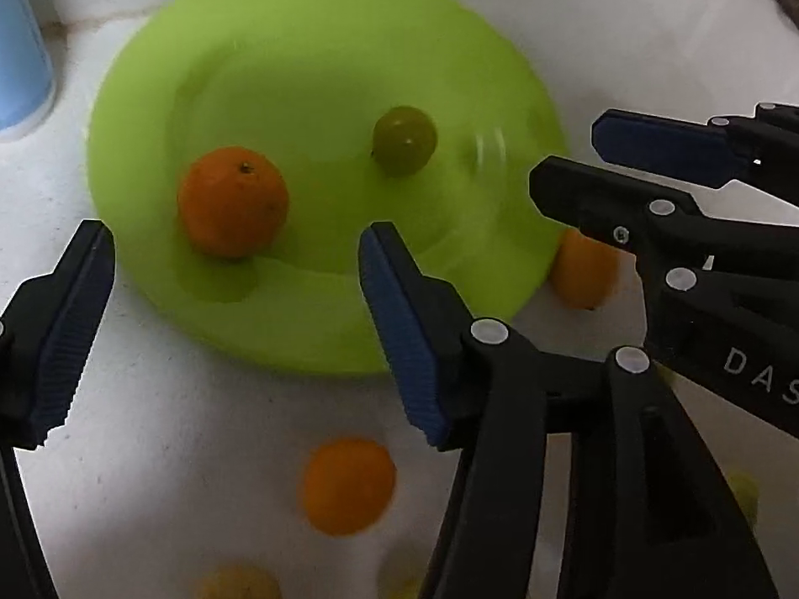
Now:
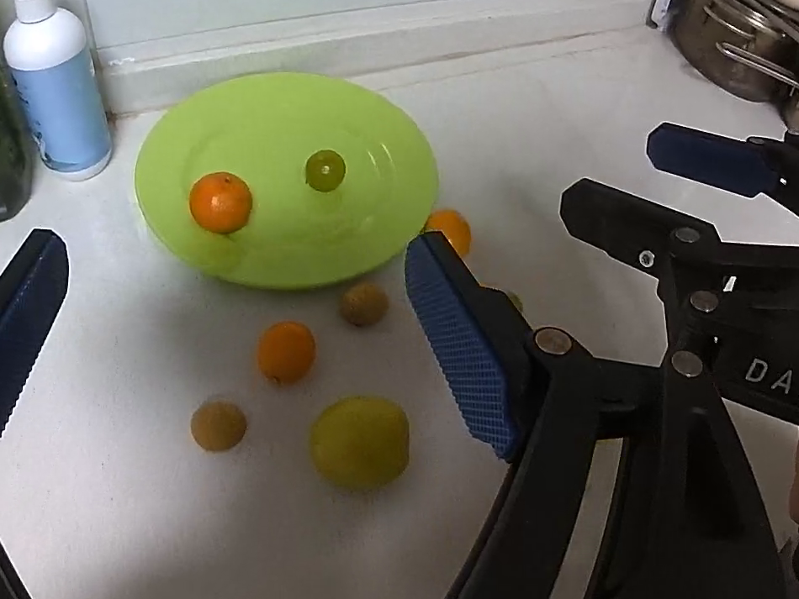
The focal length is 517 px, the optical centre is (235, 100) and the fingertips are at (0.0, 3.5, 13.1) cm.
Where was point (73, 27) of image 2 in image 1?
out of view
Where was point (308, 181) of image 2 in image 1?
[377, 156]
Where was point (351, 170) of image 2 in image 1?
[445, 139]
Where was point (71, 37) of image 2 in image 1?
out of view
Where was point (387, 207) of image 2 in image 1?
[506, 213]
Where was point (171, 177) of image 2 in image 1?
[153, 143]
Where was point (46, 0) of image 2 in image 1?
out of view
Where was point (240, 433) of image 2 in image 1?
out of view
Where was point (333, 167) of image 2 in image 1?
[418, 136]
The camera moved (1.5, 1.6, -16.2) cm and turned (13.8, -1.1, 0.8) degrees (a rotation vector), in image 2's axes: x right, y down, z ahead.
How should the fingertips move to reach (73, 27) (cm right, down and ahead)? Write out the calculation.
Same point in image 1: out of view, so can't triangulate
Estimated depth ≈ 33.8 cm
Right of the camera ≈ -11.0 cm
Down from the camera ≈ -5.0 cm
From the fingertips = (right, down, depth) - fingertips = (-11.0, -5.0, 33.8) - (0.0, 3.5, 13.1) = (-11.0, -8.5, 20.7) cm
Would the fingertips close on that exact spot? no
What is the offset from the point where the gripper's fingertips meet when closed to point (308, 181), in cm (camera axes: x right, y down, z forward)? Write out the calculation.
Same point in image 1: (377, 156)
Lens distortion: small
Corrected for the turn = (377, 156) rotated by (-13.8, 1.1, -0.8) degrees = (398, 286)
Shift in y = 286 - 181 = 105 px
Pixels from centre = 286 - 100 = 186 px
Depth = (focal length × move down - pixels from centre × move ahead) / shift = (517 × 1.6 - 186 × (-16.2)) / 105 = (827.2 - (-3013.2)) / 105 = 3840.4 / 105 = 36.6 cm
Right of the camera = (x - centre x) × depth / focal length = (308 - 235) × 36.6 / 517 = 5.2 cm
Down from the camera = (y - centre y) × depth / focal length = (181 - 100) × 36.6 / 517 = 5.7 cm
From the fingertips = (right, down, depth) - fingertips = (5.2, 5.7, 36.6) - (0.0, 3.5, 13.1) = (5.2, 2.2, 23.5) cm
Would the fingertips close on that exact spot? no
